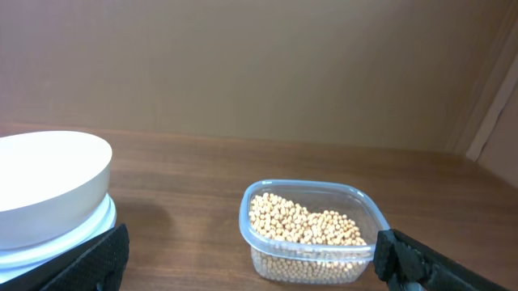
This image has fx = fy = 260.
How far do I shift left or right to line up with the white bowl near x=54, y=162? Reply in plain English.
Approximately 273 mm to the left.
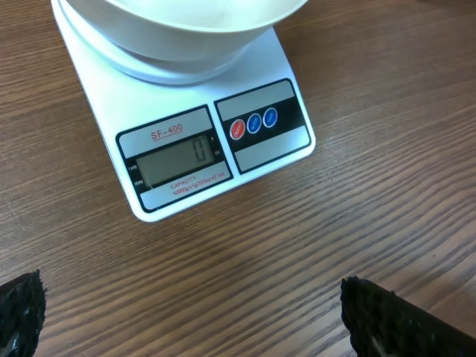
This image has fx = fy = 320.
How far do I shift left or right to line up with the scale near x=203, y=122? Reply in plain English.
Approximately 2 mm to the right.
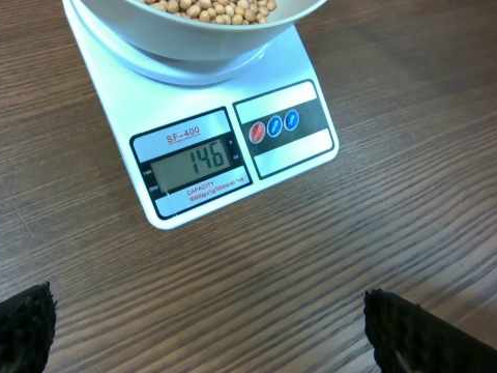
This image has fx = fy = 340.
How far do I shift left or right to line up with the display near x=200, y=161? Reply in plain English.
Approximately 11 mm to the left.
